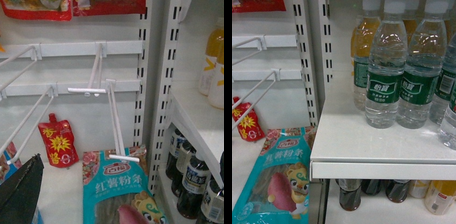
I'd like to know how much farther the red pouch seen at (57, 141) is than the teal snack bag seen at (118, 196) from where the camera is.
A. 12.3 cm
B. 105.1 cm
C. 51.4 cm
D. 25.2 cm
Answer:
A
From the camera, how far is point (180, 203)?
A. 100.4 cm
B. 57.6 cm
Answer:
B
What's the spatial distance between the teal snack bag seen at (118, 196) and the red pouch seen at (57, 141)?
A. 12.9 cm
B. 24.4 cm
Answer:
B
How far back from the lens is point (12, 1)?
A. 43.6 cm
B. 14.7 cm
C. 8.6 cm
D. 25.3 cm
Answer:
A
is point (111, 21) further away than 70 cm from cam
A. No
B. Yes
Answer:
A
